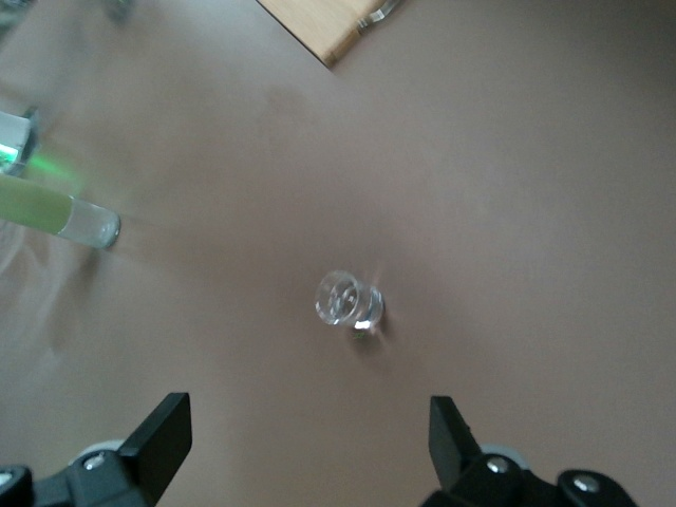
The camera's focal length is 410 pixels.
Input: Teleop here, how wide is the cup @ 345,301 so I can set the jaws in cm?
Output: 5.2
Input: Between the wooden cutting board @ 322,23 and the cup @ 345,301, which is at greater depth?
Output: wooden cutting board
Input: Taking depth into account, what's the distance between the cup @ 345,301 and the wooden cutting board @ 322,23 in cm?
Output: 39.5
